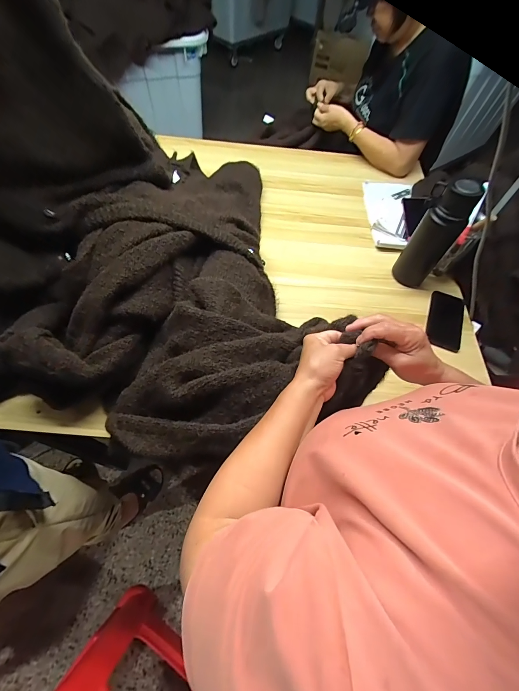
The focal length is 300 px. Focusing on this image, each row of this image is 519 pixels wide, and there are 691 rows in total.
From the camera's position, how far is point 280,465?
304 mm

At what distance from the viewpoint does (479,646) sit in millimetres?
113

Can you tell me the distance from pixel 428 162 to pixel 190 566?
48.33 inches

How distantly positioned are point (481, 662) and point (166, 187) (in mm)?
763

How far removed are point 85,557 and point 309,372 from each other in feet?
3.736

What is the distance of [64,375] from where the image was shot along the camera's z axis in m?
0.486

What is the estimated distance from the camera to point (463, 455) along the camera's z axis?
0.204 meters

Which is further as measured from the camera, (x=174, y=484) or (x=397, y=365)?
(x=174, y=484)

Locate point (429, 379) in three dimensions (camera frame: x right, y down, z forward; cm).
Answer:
(21.0, 4.2, 37.6)

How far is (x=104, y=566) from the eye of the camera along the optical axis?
1.012 metres

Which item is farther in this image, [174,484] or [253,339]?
[174,484]

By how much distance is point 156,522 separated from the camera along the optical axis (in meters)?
1.081

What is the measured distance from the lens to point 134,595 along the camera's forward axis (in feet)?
3.115

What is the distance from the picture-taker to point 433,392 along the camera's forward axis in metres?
0.324

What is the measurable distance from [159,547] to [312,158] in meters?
1.417

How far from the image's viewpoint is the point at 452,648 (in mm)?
114

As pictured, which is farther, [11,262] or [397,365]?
[11,262]

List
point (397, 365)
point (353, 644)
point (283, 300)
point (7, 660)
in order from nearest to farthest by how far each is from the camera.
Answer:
1. point (353, 644)
2. point (397, 365)
3. point (283, 300)
4. point (7, 660)

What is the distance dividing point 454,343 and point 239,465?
1.985ft

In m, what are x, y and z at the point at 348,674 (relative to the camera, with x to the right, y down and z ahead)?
(0.033, 0.122, 0.113)

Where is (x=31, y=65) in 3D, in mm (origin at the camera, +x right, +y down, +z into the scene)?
(-313, -386, 417)

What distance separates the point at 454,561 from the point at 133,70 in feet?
5.943

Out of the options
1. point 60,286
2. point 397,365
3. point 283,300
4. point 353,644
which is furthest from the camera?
point 283,300
